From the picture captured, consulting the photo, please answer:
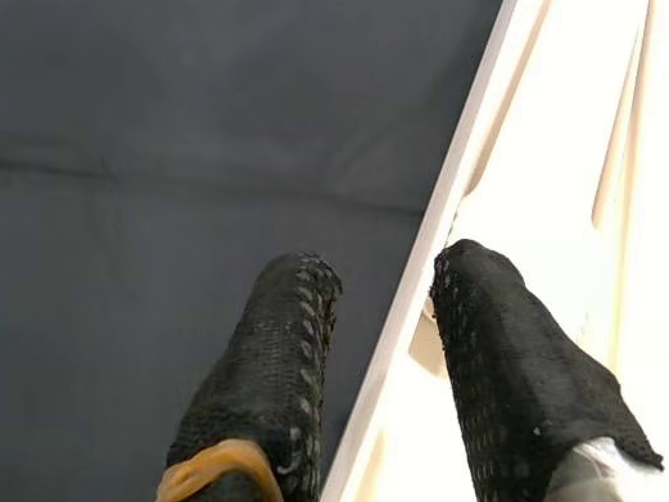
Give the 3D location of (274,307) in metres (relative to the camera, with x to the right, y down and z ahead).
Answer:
(-0.009, 0.008, 0.075)

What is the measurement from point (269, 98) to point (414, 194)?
0.064 m

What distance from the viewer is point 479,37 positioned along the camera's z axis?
0.725 feet

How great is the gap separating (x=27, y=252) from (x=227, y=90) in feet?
0.284

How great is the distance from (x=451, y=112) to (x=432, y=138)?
0.051ft

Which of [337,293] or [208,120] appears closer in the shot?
[337,293]

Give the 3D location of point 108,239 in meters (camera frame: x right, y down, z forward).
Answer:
(-0.070, -0.004, 0.161)

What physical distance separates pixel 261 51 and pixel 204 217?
0.073 m

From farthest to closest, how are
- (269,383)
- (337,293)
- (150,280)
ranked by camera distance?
(150,280), (337,293), (269,383)

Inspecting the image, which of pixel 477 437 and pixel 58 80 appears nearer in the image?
pixel 477 437

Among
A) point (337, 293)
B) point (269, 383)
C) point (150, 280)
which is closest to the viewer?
point (269, 383)

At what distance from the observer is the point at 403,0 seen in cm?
22.3

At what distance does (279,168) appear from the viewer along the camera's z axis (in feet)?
0.597

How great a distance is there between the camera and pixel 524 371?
0.206ft

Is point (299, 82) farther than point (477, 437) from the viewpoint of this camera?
Yes

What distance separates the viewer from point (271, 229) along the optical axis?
0.566 ft

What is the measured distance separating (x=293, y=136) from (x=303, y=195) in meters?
0.024

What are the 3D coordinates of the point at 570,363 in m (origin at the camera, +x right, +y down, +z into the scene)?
(0.029, 0.014, 0.063)

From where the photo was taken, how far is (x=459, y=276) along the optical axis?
0.086m

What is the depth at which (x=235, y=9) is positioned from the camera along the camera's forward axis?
0.204 meters

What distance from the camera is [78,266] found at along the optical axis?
15.7 cm

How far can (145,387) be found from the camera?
5.77 inches
